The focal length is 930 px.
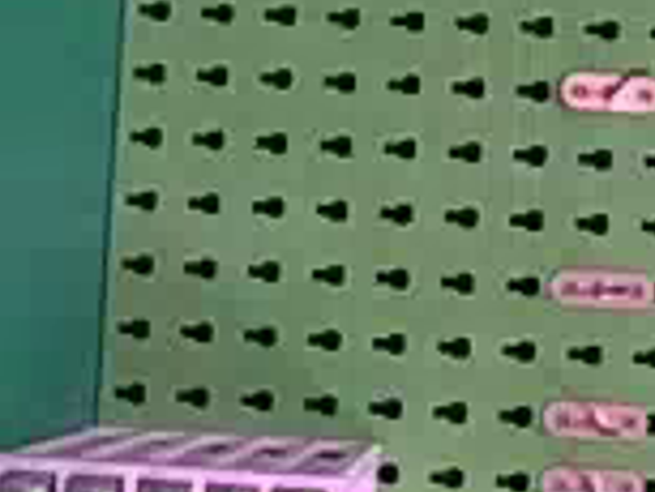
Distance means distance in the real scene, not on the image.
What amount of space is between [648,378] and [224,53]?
41.0 centimetres

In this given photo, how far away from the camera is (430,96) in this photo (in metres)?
0.710

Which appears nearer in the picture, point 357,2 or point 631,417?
point 631,417

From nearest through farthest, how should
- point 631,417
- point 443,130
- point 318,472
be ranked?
point 318,472 < point 631,417 < point 443,130

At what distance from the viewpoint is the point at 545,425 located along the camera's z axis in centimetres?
67.6

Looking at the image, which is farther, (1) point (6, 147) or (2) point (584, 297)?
(2) point (584, 297)

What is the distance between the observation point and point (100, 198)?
740 mm

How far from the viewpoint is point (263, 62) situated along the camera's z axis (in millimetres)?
739

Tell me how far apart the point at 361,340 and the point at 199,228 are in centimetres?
15.2

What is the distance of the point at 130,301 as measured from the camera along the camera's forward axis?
2.452ft

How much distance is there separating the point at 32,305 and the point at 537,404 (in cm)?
35.9

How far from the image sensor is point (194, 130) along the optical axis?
745 mm

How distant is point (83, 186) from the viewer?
715 mm

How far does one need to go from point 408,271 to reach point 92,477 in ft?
0.866

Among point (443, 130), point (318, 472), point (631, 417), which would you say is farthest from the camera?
point (443, 130)

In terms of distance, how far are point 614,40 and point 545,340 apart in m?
0.245

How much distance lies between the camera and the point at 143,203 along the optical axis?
0.775m

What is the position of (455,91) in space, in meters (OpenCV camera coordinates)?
(0.103, -0.121, 0.727)

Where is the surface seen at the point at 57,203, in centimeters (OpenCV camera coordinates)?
(-18.1, -2.8, 68.0)

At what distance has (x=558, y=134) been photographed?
0.689 metres

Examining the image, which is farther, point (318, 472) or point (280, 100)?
point (280, 100)

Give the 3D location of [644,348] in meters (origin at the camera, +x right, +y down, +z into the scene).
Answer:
(0.238, 0.077, 0.664)

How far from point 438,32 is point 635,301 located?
0.255 meters
